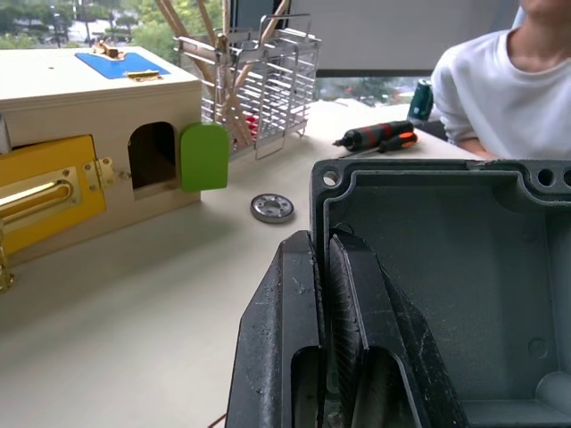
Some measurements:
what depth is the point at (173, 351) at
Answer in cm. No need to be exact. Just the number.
25
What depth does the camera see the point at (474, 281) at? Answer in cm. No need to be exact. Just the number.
11
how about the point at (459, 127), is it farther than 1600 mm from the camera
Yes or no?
No
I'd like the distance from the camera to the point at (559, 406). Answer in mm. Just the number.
104
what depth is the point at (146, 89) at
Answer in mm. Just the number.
293
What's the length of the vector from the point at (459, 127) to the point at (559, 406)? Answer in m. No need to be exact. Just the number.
0.85
